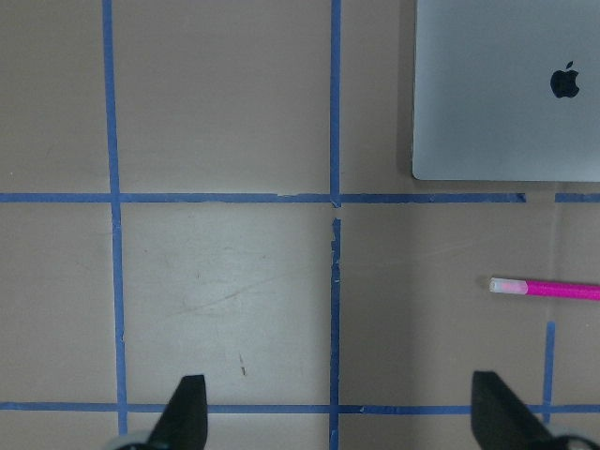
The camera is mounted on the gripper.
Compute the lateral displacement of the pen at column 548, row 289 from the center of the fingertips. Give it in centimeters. 25.2 cm to the right.
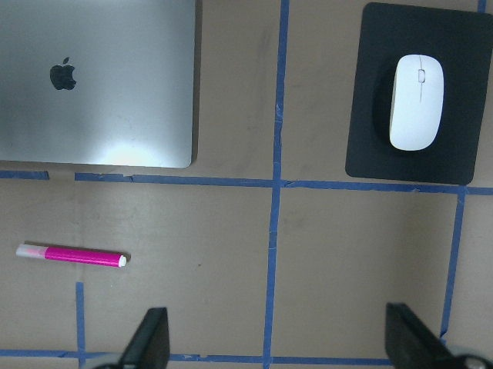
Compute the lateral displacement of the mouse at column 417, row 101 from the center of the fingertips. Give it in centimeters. 18.2 cm to the right.
